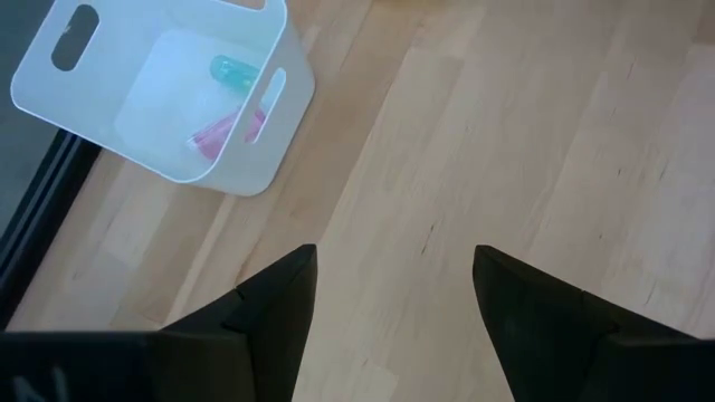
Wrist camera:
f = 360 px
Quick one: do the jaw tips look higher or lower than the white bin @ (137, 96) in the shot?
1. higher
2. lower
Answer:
2
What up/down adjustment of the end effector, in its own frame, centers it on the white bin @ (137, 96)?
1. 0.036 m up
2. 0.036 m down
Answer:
1
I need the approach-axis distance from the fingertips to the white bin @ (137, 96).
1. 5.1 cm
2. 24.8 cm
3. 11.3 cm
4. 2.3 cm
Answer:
2
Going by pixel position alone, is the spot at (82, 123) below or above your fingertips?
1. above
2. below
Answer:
1
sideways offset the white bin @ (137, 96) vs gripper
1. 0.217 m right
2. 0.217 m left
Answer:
2
